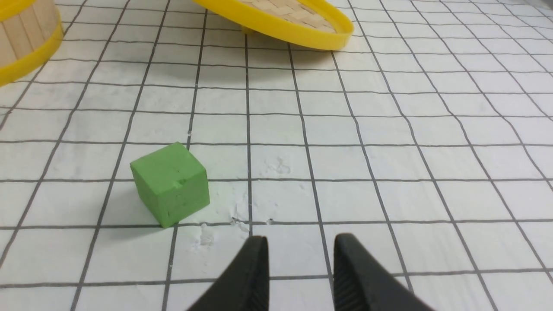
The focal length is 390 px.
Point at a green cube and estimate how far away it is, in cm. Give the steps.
Pixel: (170, 175)
Edge pixels: (156, 151), (188, 215)
Size in pixels = √((188 - 156)² + (215 - 151)²) = 72 px
Actual size ≈ 4.6 cm
Distance from the camera = focal length × actual size / size in pixels = 390 × 4.6 / 72 = 24.9 cm
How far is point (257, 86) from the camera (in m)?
0.378
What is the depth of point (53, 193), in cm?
26.5
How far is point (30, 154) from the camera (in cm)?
28.8
